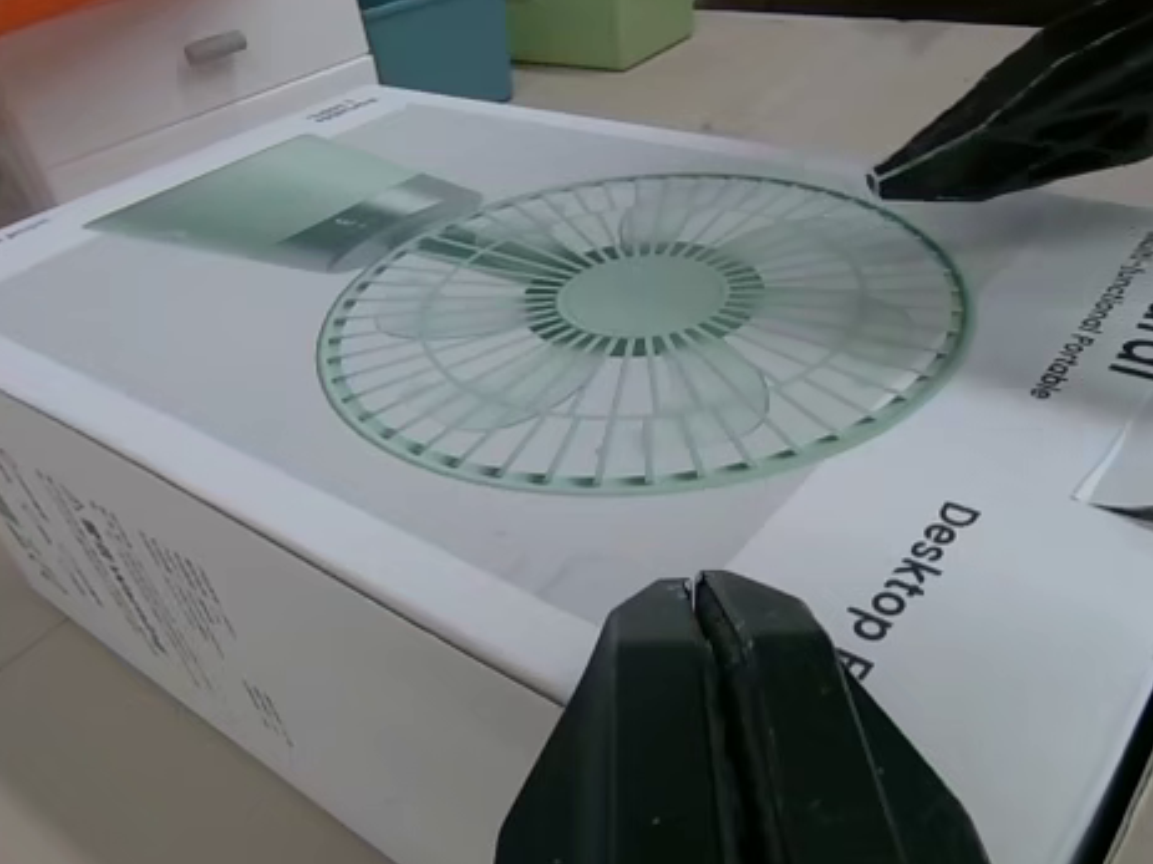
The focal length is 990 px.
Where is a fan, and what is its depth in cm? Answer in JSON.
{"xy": [658, 329], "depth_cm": 15.0}
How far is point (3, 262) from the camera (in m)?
0.192
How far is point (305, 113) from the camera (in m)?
0.246
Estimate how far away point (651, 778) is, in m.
0.064
